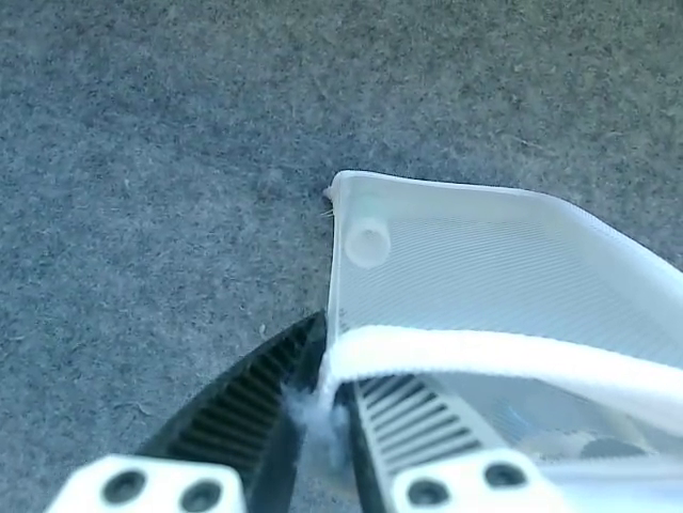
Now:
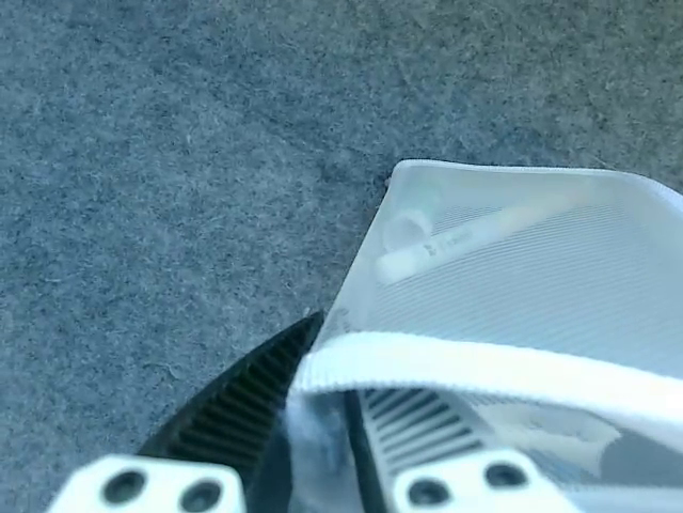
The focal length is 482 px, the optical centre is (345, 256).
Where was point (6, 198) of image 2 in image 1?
out of view
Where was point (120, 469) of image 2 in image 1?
on the gripper
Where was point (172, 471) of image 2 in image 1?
on the gripper
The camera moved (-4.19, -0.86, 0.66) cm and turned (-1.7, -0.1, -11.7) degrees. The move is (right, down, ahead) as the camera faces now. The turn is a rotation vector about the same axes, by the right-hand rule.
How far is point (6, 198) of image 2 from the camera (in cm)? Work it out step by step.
Same point in image 1: out of view, so can't triangulate
Estimated depth ≈ 27.2 cm
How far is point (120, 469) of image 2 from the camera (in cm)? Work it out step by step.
Same point in image 1: it moves with the camera, so can't triangulate
Estimated depth ≈ 7.7 cm
